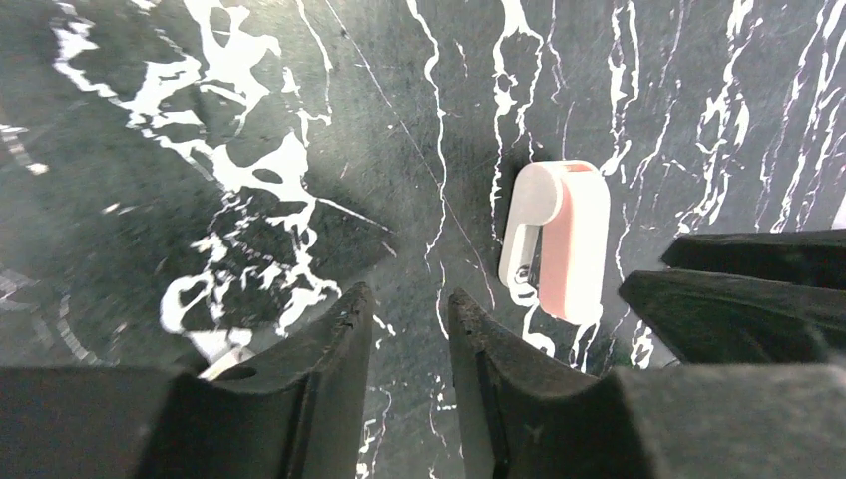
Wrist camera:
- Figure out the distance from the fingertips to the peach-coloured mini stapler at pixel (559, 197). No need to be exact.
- Approximately 3 inches.
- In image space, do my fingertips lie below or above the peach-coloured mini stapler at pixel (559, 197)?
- Below.
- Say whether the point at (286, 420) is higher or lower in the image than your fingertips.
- Lower.
